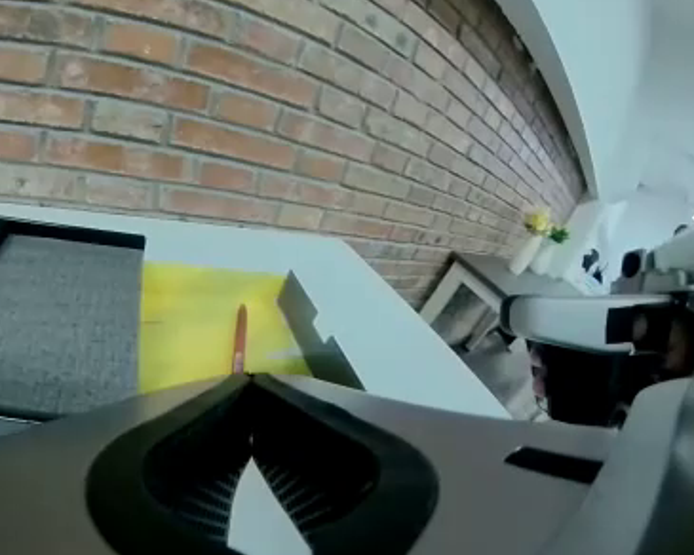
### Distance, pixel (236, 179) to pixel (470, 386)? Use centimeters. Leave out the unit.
50.9

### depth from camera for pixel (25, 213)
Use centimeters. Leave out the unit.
23.6

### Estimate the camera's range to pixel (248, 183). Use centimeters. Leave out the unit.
47.2

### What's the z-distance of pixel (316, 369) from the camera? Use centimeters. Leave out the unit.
31.1

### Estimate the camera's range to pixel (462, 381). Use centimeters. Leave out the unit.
45.4

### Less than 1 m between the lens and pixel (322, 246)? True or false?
True

